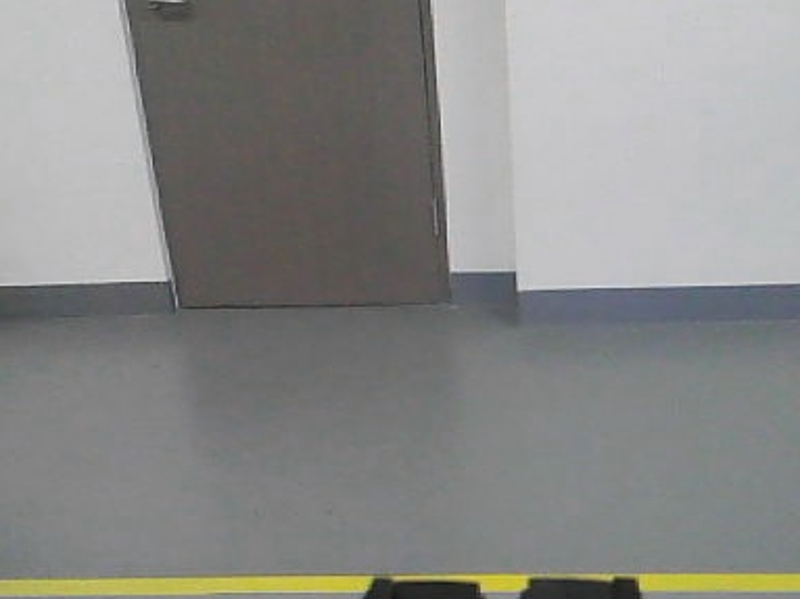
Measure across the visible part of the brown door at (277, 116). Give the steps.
Real size ≈ 90.9 cm
Endpoints: (147, 126), (434, 106)
Size in pixels = √((434 − 147)² + (126 − 106)²) = 288 px
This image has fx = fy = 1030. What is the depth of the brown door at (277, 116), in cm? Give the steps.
Depth = focal length × real size / size in pixels = 1030 × 90.9 / 288 = 325.1 cm
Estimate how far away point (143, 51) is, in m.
3.147
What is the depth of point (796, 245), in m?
2.990
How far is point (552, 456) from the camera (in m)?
2.278
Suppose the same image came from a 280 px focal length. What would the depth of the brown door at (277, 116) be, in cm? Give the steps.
Depth = focal length × real size / size in pixels = 280 × 90.9 / 288 = 88.4 cm
